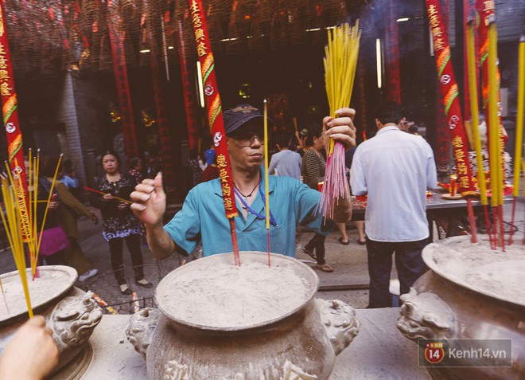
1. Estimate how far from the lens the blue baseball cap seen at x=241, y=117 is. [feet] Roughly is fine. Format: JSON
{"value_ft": 4}
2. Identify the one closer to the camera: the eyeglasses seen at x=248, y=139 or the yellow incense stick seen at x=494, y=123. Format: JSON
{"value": "yellow incense stick"}
